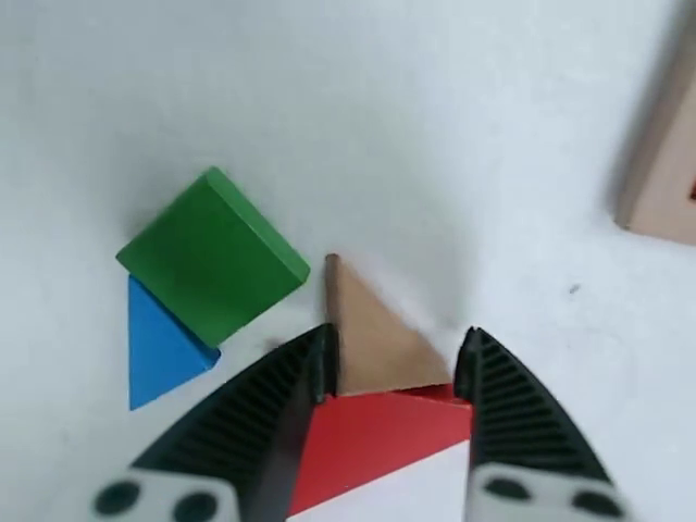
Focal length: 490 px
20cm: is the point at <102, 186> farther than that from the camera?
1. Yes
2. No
2.
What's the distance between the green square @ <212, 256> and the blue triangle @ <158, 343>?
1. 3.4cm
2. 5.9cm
1.
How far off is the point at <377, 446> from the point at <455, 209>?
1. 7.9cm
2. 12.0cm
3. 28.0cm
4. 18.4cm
1.
